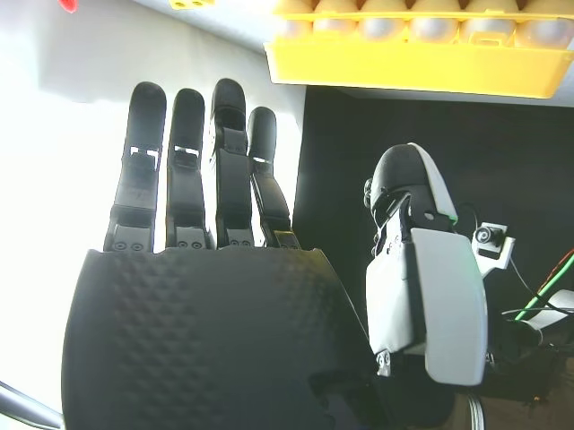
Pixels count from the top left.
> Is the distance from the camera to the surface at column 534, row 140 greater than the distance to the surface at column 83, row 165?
yes
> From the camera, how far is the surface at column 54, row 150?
The surface at column 54, row 150 is at a depth of 33.3 cm.
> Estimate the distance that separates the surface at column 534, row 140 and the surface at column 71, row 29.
Going straight from the surface at column 534, row 140 to the surface at column 71, row 29 covers 83.2 cm.
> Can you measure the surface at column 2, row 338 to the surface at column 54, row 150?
The distance from the surface at column 2, row 338 to the surface at column 54, row 150 is 23.7 cm.
